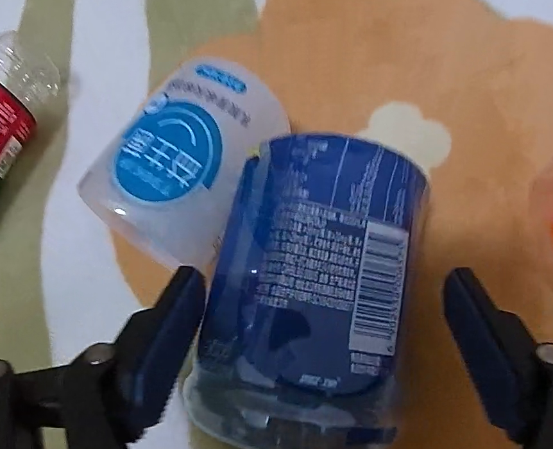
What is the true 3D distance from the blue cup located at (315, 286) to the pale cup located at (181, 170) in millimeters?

63

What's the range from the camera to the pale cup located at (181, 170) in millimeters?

132

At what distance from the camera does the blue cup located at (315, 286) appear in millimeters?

98

